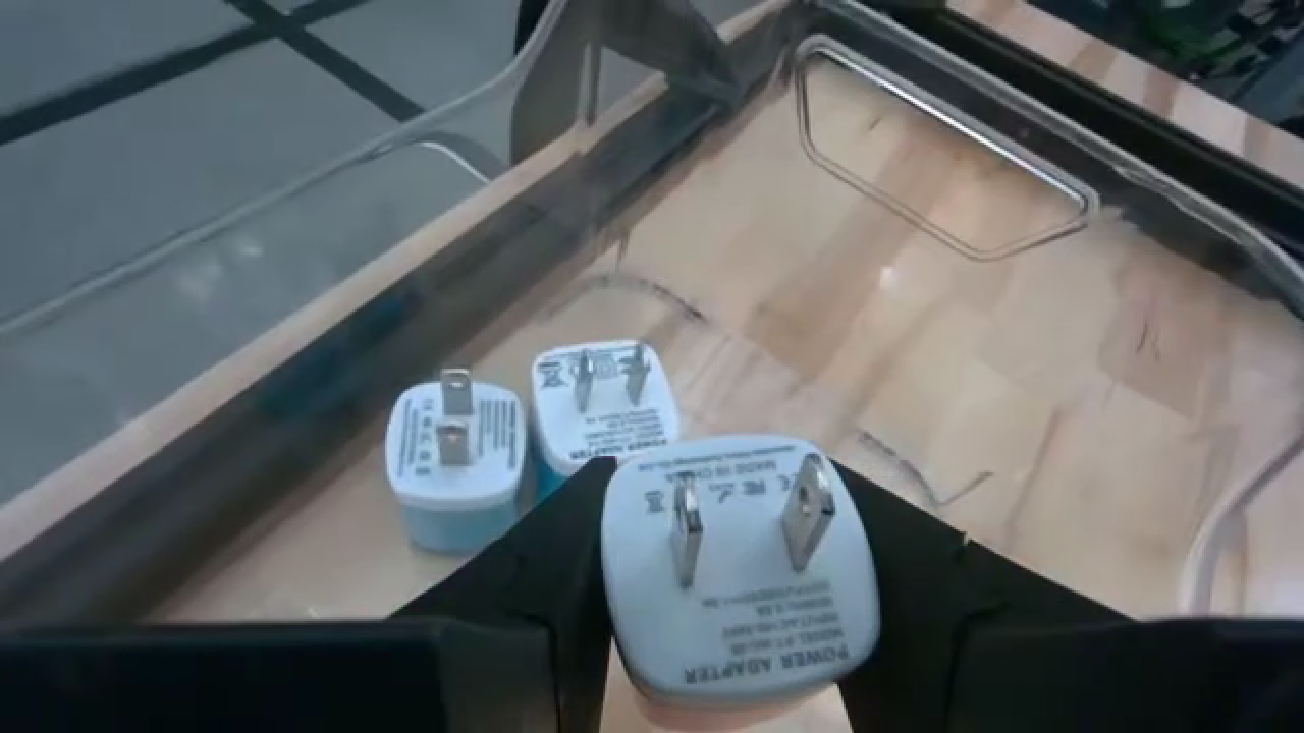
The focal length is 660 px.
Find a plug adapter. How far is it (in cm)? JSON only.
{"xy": [455, 434], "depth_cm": 14.6}
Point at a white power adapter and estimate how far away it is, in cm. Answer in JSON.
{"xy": [736, 546], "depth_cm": 7.6}
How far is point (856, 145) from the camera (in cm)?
30.3
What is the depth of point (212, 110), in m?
1.354
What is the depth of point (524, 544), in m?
0.073
